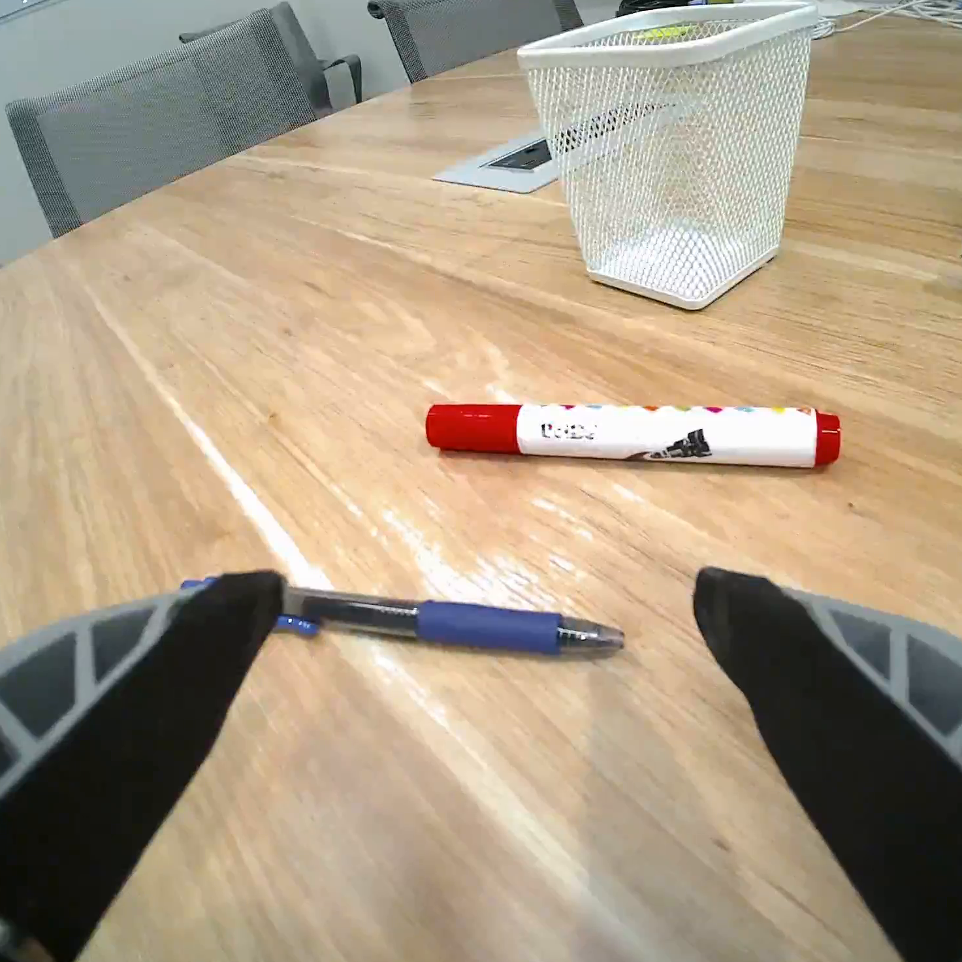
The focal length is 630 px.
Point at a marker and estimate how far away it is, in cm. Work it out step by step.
Location: (733, 436)
Endpoints: (425, 431), (839, 437)
Span in the image = sqrt((839 - 425)^2 + (437 - 431)^2) = 414 px
Physical span ≈ 13.5 cm
Distance = focal length * physical span / span in the image = 630 * 13.5 / 414 = 20.5 cm
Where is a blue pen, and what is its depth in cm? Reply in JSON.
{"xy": [309, 611], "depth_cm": 18.2}
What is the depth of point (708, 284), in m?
0.28
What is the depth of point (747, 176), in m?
0.25
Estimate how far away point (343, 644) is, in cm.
17.9
